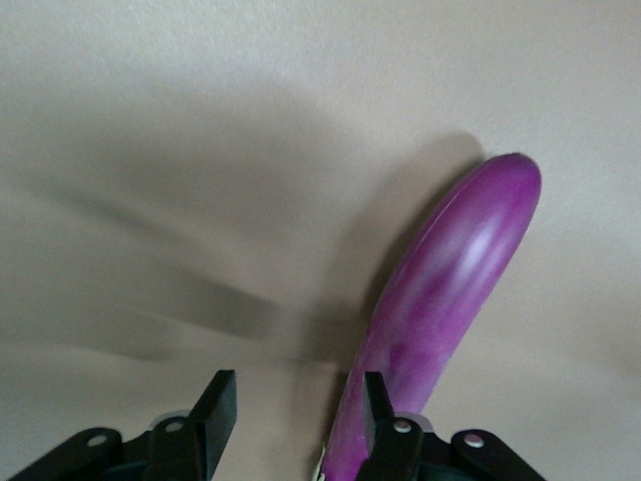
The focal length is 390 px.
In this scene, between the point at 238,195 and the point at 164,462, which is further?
the point at 238,195

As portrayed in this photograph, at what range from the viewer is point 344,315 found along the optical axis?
7.50 inches

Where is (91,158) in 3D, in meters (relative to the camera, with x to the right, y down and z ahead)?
(-0.080, -0.030, 0.134)

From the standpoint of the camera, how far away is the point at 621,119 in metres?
0.19

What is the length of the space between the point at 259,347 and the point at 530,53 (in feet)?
0.58

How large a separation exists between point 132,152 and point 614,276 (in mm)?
269

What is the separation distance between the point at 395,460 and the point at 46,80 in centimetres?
15.0

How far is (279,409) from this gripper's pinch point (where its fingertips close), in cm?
4.9

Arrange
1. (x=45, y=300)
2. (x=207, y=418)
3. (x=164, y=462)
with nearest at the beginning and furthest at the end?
1. (x=164, y=462)
2. (x=207, y=418)
3. (x=45, y=300)

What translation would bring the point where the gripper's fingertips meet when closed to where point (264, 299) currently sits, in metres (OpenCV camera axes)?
(-0.016, -0.038, 0.011)

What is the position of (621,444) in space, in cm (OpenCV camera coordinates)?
(24.9, 16.7, 32.3)

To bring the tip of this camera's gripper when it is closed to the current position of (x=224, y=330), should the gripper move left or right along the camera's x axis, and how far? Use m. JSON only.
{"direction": "left", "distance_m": 0.035}

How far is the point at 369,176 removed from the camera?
16.5 cm

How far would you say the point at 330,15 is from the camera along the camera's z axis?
136 millimetres

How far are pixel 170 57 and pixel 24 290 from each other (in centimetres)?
10.2

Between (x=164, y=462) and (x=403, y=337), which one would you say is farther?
(x=403, y=337)

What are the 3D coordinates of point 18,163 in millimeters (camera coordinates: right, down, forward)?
(-102, -27, 128)

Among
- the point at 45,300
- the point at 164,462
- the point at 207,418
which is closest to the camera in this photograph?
the point at 164,462

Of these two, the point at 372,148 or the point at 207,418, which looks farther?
the point at 372,148

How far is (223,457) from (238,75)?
190 mm

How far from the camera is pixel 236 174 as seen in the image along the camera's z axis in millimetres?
149

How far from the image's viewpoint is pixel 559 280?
0.22 meters

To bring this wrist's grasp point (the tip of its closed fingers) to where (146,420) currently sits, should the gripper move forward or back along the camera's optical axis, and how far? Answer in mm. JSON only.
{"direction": "forward", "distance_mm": 21}

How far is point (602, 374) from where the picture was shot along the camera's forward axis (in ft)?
0.90

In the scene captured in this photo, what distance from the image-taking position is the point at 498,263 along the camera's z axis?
0.507 ft

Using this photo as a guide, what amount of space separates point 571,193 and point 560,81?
58 millimetres

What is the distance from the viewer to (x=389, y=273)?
18.8cm
